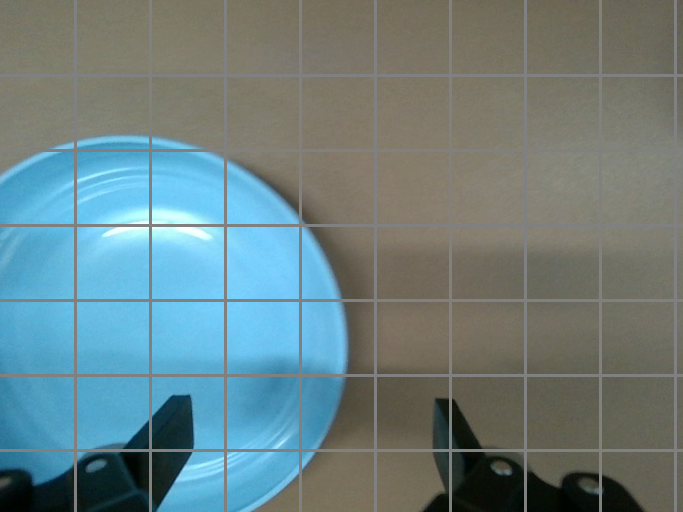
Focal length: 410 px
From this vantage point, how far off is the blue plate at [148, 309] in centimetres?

21.7

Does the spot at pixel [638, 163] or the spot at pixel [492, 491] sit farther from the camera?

spot at pixel [638, 163]

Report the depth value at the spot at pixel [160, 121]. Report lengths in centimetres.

21.0

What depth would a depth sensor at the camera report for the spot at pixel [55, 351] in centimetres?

21.8

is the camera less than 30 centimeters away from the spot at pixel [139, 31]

Yep.

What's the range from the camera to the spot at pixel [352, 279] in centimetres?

22.1

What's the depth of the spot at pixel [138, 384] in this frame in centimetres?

22.1

